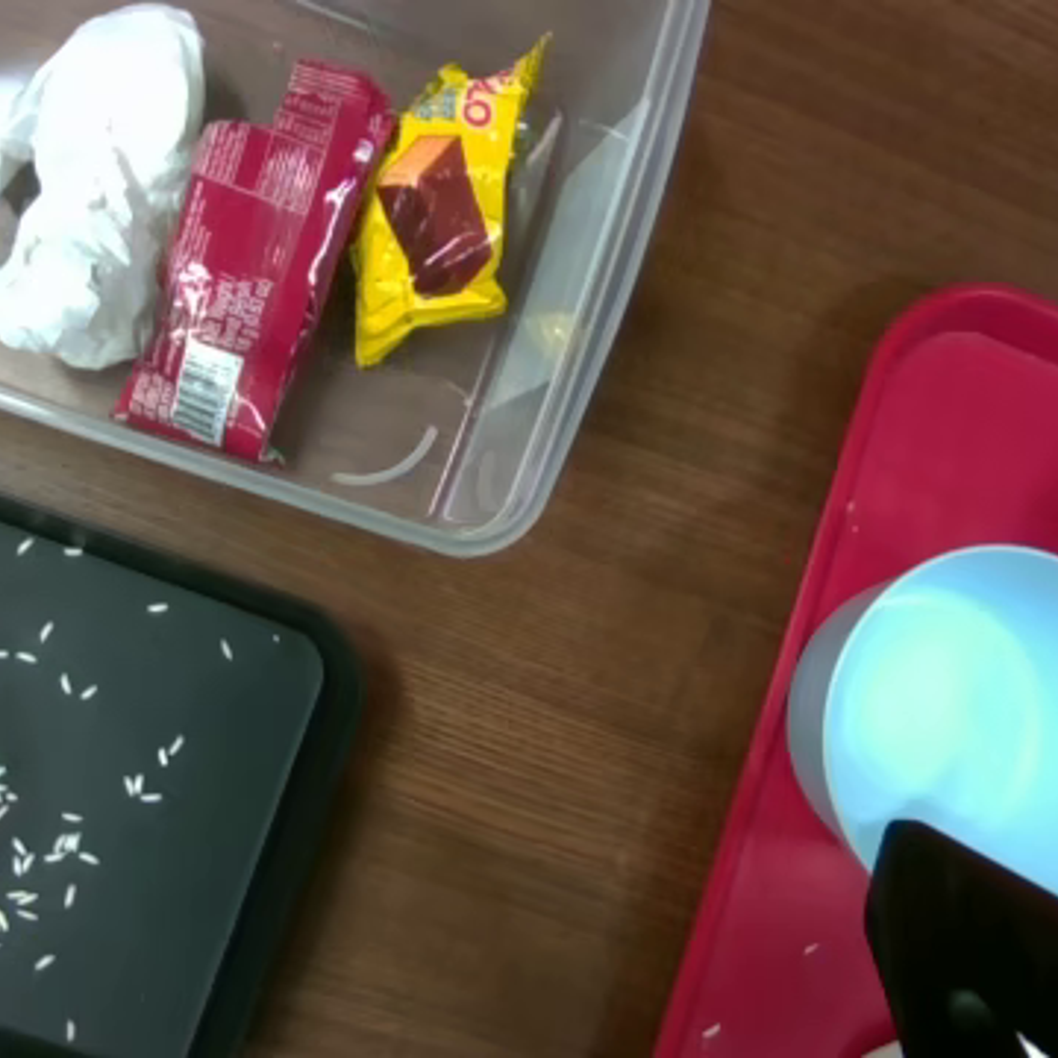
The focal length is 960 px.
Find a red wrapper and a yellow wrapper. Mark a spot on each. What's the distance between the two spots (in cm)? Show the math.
Red wrapper: at (280, 177), depth ≈ 26.9 cm
Yellow wrapper: at (430, 236), depth ≈ 28.4 cm
Difference across the image ≈ 4.4 cm
Depth difference = 28.4 − 26.9 = 1.5 cm
Straight-line distance = √(difference across the image² + depth difference²) = √(4.4² + 1.5²) = 4.6 cm
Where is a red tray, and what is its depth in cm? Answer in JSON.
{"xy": [1044, 436], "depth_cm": 34.8}
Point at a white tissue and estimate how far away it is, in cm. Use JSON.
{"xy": [110, 104], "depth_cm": 26.9}
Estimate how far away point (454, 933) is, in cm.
31.3
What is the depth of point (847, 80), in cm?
35.0
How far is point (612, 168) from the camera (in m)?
0.256
